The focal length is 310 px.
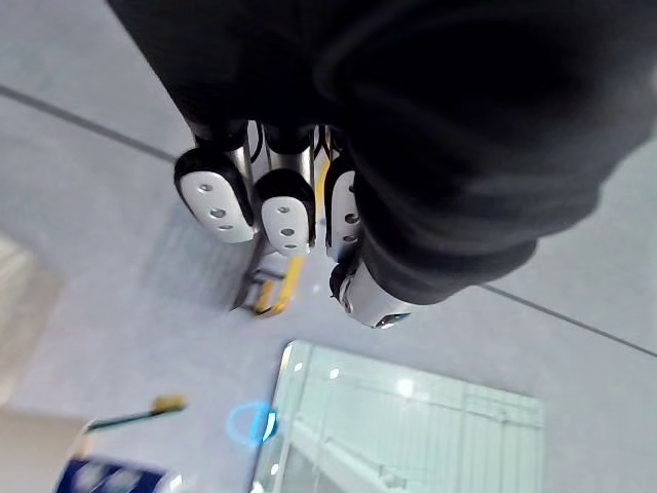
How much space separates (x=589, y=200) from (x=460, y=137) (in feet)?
0.108

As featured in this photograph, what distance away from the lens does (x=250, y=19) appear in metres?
0.063

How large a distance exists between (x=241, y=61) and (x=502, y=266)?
0.082m

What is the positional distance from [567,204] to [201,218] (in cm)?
11.0

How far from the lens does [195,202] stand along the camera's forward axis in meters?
0.108

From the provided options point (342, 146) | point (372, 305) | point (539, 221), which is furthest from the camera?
point (372, 305)

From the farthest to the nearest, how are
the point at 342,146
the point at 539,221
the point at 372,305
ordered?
the point at 372,305 → the point at 342,146 → the point at 539,221

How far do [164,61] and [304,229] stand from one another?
64 millimetres

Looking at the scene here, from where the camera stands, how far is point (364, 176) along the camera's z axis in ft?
0.230

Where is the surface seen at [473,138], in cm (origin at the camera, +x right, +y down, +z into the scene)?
(2.1, -1.8, 4.8)

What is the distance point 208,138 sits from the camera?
9.8 centimetres

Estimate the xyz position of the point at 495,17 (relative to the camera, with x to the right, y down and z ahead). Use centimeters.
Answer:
(2.1, -3.1, 4.1)

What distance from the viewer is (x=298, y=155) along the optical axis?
0.120 meters

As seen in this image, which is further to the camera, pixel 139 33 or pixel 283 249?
pixel 283 249

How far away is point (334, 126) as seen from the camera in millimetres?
84

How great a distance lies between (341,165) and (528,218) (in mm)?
53

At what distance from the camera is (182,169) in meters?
0.100

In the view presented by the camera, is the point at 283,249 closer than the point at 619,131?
No

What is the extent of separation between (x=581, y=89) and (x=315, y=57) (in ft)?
0.156

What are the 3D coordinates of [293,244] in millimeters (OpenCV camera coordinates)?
(-19, -5, 128)

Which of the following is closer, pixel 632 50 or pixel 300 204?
pixel 632 50

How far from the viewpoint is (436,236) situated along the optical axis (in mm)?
68

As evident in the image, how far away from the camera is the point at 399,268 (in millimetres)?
83
